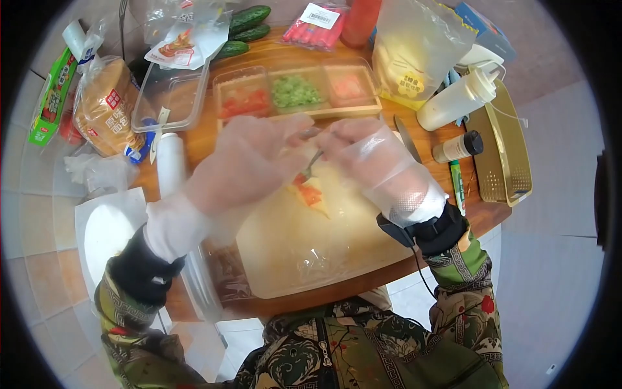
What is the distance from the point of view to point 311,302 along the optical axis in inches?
12.60

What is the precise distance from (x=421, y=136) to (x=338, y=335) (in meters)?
0.394

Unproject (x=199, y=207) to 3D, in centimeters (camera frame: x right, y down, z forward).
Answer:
(-8.8, 0.6, 14.7)

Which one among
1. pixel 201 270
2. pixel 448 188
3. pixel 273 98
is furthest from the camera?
pixel 448 188

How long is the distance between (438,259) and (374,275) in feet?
0.463

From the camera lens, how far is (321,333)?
0.235 m

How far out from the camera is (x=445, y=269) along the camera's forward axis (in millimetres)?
209

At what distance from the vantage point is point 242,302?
304mm

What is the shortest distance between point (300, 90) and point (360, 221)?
0.242 metres

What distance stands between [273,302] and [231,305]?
0.078m

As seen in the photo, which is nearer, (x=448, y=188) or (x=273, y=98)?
(x=273, y=98)

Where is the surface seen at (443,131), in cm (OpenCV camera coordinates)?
(30.9, -15.6, 35.0)

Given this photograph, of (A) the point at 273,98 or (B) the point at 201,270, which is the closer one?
(B) the point at 201,270

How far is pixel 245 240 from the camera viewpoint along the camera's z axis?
0.301 meters

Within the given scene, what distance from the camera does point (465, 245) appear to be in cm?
18.7

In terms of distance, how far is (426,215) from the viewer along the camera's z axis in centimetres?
19.1

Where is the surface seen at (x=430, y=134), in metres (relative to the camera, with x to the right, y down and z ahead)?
(0.268, -0.141, 0.350)

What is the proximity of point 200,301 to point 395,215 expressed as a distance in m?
0.307

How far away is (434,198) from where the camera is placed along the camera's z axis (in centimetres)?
18.5

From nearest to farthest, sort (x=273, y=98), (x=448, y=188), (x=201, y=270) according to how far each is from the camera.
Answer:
1. (x=201, y=270)
2. (x=273, y=98)
3. (x=448, y=188)

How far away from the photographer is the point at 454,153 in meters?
0.289

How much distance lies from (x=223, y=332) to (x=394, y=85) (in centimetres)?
139.2
